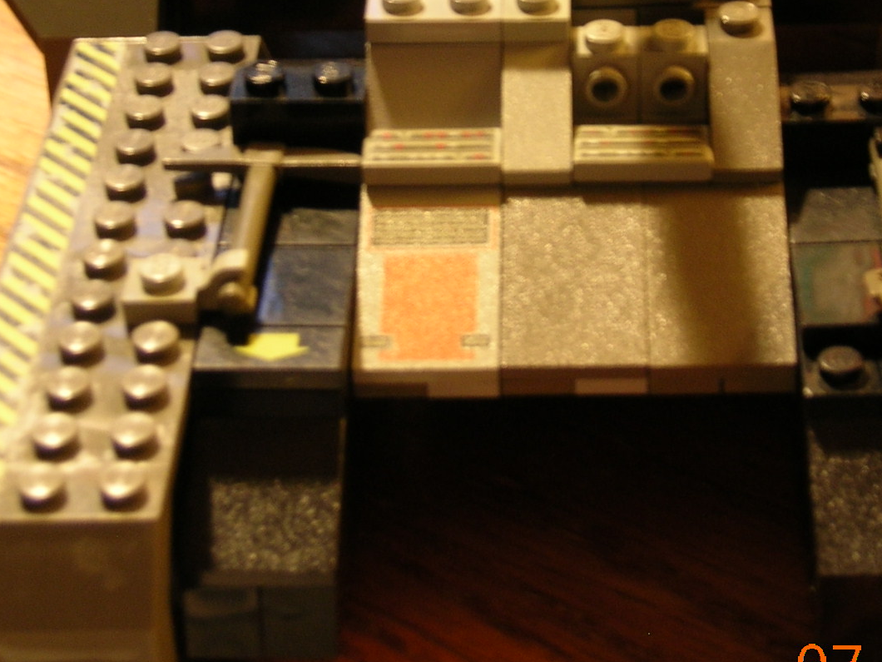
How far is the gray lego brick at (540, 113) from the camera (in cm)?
33.5
